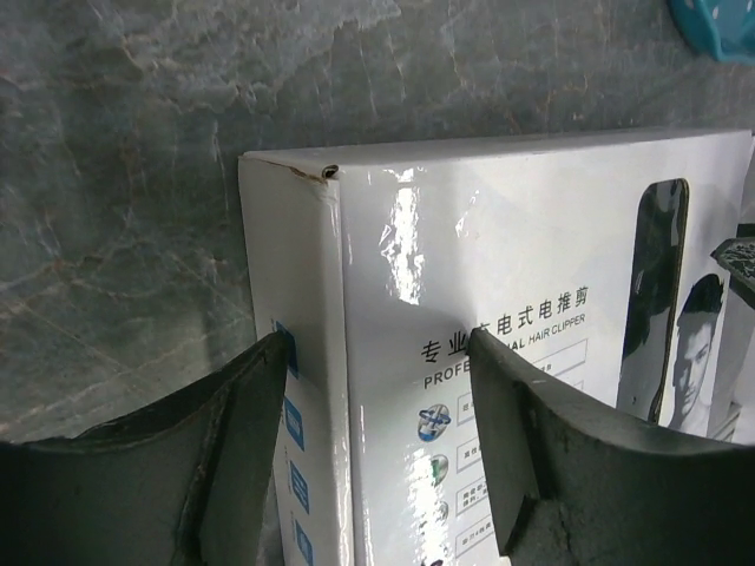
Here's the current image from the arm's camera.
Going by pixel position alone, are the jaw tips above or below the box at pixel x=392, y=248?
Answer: Below.
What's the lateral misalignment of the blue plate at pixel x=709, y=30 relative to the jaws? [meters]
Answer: Right 0.189 m.
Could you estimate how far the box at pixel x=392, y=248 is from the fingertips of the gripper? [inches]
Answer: Around 1.6 in.
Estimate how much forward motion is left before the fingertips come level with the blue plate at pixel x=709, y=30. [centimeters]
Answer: Around 19.9 cm.
